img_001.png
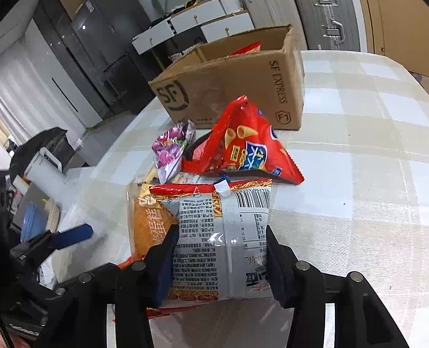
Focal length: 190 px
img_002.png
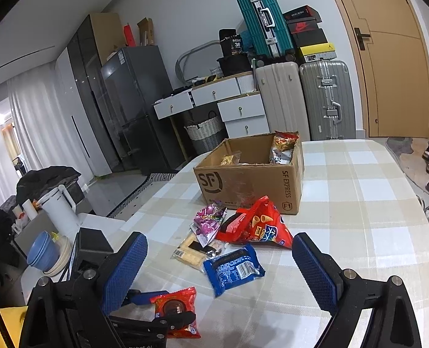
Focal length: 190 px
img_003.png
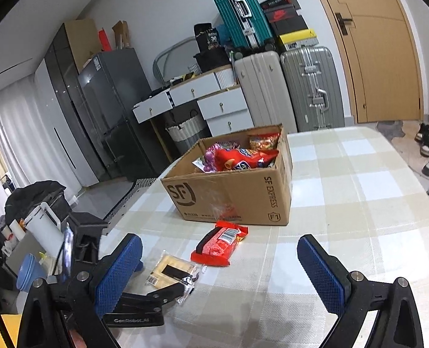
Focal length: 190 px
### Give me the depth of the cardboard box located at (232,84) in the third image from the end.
Its depth is about 7.8 inches.

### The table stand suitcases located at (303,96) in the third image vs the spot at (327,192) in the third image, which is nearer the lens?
the spot at (327,192) in the third image

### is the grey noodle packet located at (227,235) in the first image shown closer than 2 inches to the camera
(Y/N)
N

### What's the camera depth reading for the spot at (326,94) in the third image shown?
Somewhere near 40.2 inches.

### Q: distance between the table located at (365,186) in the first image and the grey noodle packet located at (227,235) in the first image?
Just about 5.4 inches.

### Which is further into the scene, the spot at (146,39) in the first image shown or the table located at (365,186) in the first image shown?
the spot at (146,39) in the first image shown

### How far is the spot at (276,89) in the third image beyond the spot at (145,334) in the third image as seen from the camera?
That's about 38.7 inches.

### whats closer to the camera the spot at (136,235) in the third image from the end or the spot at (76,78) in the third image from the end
Looks like the spot at (136,235) in the third image from the end.

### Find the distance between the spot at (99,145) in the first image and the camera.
It's 85.7 inches away.

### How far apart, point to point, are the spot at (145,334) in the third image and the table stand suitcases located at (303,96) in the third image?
My estimate is 54.2 inches.

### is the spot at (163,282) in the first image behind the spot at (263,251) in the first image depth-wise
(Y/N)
N

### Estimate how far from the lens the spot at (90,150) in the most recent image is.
Somewhere near 94.3 inches.

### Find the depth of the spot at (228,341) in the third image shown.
5.5 inches.

